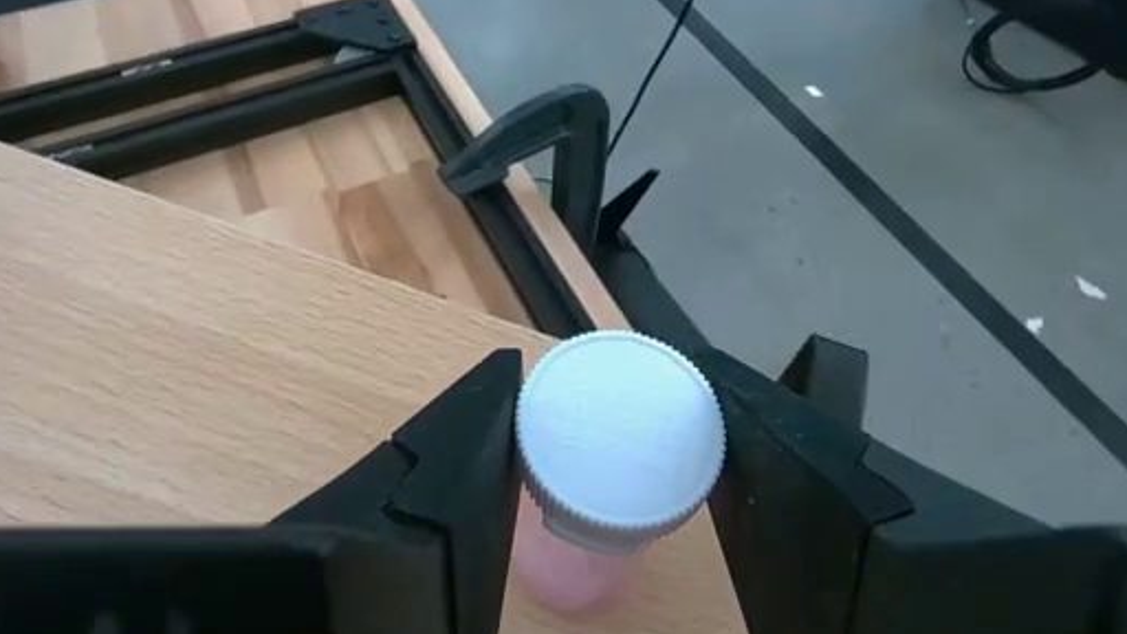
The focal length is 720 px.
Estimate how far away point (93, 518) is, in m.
0.144
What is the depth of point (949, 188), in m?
1.531
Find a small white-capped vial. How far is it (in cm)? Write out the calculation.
Position in the image: (617, 430)
Opposite edges: (521, 469), (719, 473)
Size in pixels = sqrt((719 - 521)^2 + (473 - 469)^2) = 198 px
Real size: about 2.4 cm
Distance from the camera = focal length * real size / size in pixels = 720 * 2.4 / 198 = 8.7 cm
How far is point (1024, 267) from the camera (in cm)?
141.3
